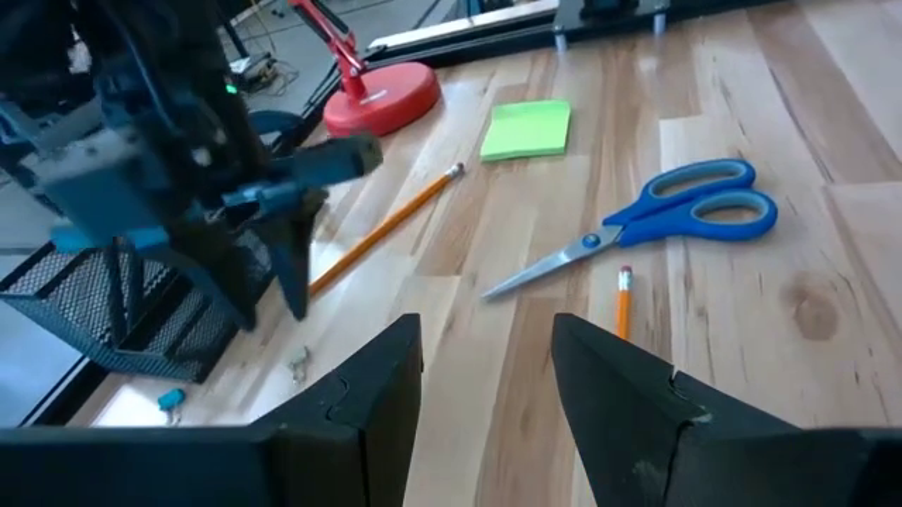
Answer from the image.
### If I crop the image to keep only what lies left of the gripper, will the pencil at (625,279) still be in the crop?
No

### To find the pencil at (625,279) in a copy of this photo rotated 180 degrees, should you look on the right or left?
Left

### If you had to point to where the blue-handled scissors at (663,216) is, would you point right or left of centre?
Right

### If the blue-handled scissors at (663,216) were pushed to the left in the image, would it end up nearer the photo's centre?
Yes

